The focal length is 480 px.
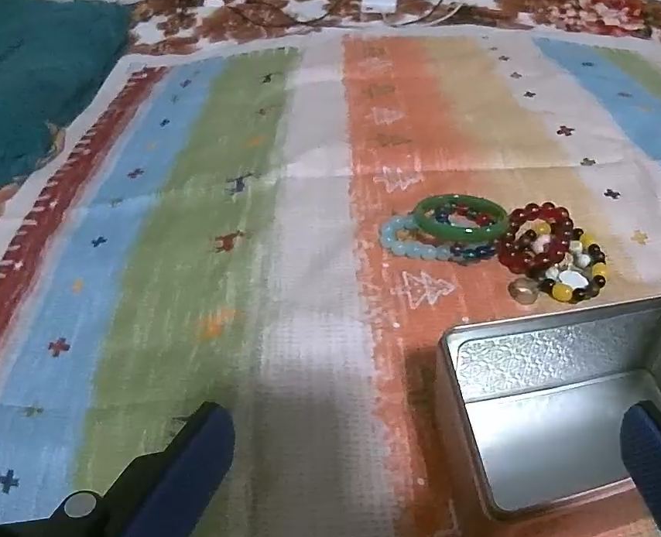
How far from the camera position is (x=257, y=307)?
315 mm

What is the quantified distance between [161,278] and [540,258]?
28.1cm

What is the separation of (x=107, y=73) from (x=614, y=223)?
784mm

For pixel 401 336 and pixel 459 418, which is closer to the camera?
pixel 459 418

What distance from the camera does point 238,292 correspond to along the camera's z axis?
32.8 centimetres

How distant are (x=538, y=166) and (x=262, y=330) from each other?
296mm

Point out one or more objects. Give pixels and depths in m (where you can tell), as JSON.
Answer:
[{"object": "small ring", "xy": [525, 289]}, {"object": "green bangle", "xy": [460, 218]}, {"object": "red bead bracelet", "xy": [536, 235]}, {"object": "pale blue bead bracelet", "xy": [412, 247]}, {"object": "striped cloth", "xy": [188, 245], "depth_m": 0.373}]

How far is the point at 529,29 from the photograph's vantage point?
732 millimetres

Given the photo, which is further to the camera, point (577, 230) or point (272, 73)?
point (272, 73)

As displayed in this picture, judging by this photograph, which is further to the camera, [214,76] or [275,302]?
[214,76]

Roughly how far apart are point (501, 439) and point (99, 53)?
2.770ft

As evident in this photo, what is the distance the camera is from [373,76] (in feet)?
1.930

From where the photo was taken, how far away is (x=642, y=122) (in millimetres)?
465

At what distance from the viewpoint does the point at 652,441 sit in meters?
0.079

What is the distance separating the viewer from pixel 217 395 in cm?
26.6

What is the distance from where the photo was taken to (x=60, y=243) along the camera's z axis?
0.401 metres

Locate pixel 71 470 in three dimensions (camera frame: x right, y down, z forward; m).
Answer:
(-0.159, 0.115, 0.233)

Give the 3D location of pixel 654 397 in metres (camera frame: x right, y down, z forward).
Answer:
(0.184, 0.076, 0.221)
